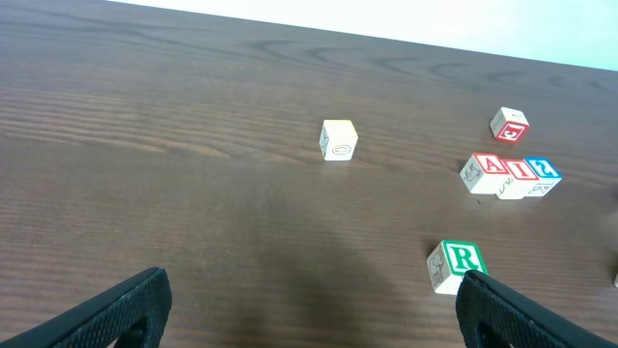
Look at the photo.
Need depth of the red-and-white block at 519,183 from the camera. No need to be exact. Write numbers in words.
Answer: twelve inches
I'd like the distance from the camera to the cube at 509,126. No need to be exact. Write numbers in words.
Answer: fifteen inches
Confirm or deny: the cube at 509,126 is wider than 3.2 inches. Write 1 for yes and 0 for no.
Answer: 0
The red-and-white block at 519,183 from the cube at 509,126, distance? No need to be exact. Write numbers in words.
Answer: four inches
